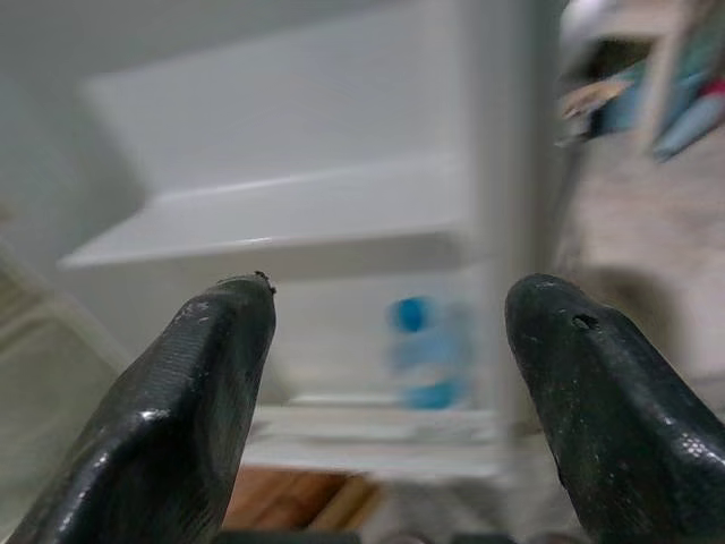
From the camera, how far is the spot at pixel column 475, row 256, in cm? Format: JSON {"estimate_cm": 27.8}
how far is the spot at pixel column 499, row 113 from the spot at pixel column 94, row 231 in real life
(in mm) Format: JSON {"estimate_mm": 343}
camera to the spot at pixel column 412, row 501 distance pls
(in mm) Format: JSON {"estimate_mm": 839}
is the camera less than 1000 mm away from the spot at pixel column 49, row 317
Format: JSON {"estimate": true}
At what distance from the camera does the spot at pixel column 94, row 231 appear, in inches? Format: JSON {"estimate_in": 15.4}
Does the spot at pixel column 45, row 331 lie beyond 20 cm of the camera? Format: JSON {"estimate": true}
